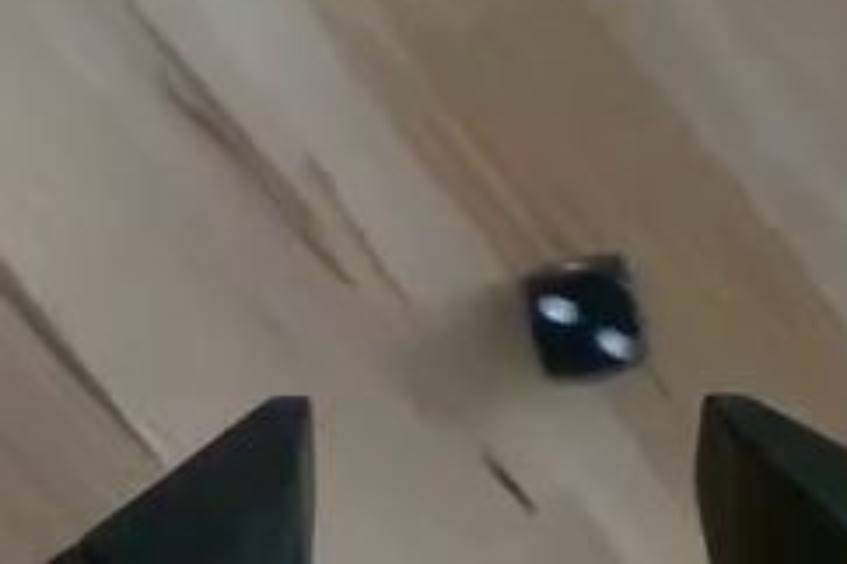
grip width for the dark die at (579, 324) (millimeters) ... 14
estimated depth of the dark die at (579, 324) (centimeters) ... 15
